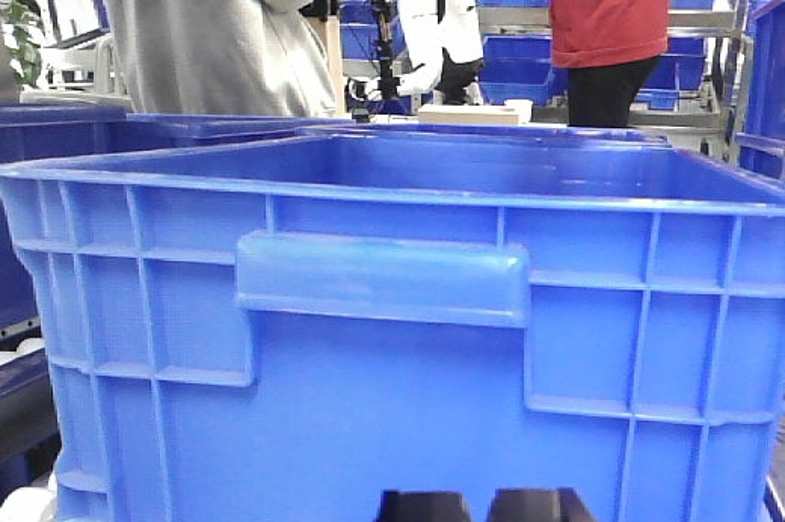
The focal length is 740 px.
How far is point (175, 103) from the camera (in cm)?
126.4
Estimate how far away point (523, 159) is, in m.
0.63
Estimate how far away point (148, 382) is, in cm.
29.5
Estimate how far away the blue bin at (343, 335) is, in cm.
28.1
